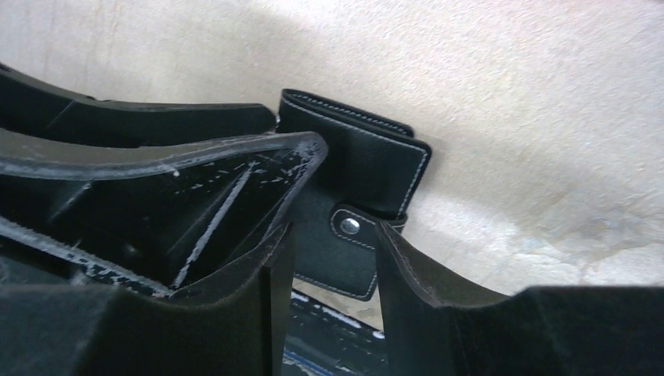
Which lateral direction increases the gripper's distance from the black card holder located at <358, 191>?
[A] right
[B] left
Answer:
B
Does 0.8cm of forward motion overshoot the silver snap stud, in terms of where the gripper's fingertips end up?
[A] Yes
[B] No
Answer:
B
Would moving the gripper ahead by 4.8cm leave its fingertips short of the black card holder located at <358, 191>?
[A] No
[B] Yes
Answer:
A
